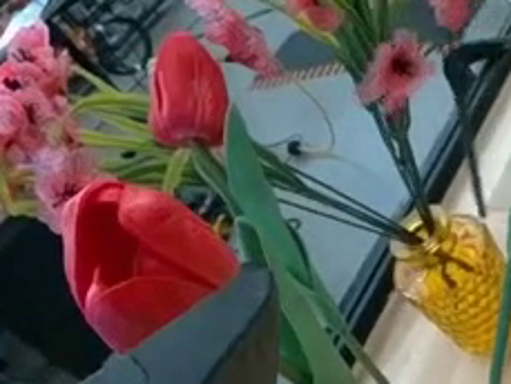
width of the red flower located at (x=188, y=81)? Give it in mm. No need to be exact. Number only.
27
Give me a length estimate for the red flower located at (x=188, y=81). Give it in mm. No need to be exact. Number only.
42
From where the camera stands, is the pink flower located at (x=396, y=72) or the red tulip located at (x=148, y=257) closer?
red tulip
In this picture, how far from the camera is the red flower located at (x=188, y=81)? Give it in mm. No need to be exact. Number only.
272
